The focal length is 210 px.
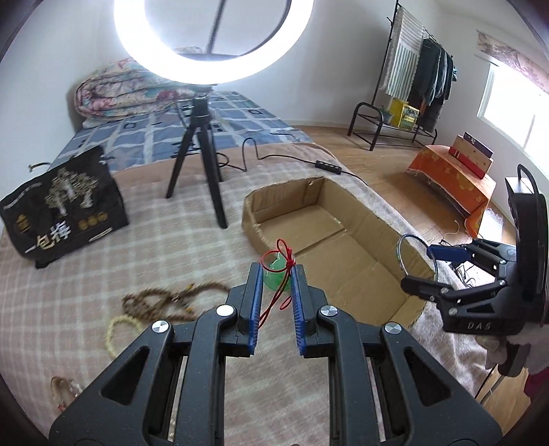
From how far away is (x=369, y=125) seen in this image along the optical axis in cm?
206.4

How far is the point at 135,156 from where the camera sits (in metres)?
0.486

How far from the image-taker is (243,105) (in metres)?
1.020

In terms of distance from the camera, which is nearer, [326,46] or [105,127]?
[105,127]

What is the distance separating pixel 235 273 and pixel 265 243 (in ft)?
0.228

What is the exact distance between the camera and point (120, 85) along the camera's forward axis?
0.638 meters

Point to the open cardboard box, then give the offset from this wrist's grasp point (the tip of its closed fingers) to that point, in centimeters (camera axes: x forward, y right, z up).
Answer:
(346, 240), offset (20.9, 12.0, -0.5)

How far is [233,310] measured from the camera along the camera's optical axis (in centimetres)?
7.9

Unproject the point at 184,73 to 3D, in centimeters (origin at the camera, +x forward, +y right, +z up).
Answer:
(19.6, -11.0, 17.3)

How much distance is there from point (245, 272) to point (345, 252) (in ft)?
0.519

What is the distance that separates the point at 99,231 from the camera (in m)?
0.255

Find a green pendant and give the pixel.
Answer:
(275, 277)

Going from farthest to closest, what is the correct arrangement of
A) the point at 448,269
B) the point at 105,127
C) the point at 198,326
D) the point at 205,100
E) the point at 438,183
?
the point at 438,183, the point at 105,127, the point at 448,269, the point at 205,100, the point at 198,326

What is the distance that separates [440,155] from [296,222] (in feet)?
5.124

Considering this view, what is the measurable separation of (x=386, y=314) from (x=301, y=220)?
20.6 cm

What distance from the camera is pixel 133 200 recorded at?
34.2cm

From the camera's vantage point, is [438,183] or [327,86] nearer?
[438,183]

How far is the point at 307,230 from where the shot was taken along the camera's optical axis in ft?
1.118

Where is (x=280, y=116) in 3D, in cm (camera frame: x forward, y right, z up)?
(171.9, 4.8, 88.1)
